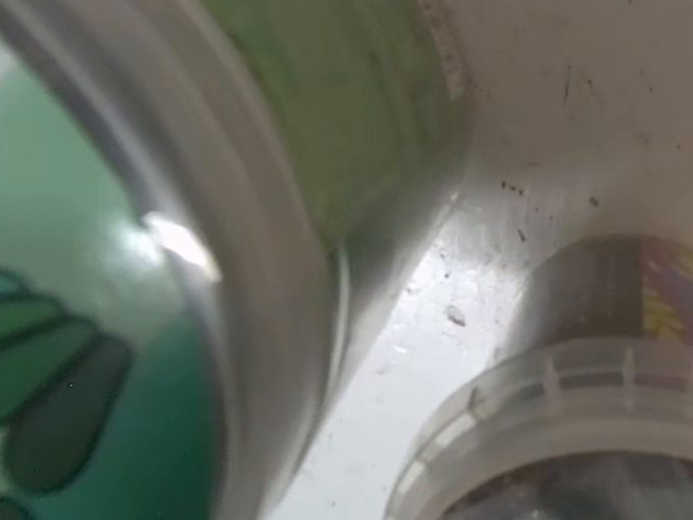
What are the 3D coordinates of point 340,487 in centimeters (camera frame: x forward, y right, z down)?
(18.2, 0.1, 5.2)

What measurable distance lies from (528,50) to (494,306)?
5.2 cm

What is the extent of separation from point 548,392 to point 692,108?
0.069 metres

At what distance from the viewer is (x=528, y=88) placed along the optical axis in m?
0.127

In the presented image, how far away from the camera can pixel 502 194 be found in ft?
0.449

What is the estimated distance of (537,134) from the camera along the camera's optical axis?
130 mm

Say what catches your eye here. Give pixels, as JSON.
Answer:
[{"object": "small clear-lidded seed container", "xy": [628, 395]}]

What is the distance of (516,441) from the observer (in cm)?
7.6

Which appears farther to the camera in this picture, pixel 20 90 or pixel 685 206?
pixel 685 206

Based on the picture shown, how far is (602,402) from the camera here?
0.246 ft

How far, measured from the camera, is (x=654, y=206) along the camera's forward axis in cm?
12.7

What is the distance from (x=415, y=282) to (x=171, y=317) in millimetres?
95

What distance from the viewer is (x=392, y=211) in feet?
0.298

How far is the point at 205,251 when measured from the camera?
0.193 feet

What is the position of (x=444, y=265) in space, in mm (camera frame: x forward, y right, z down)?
(148, 22, 1)

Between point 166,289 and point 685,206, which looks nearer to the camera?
point 166,289
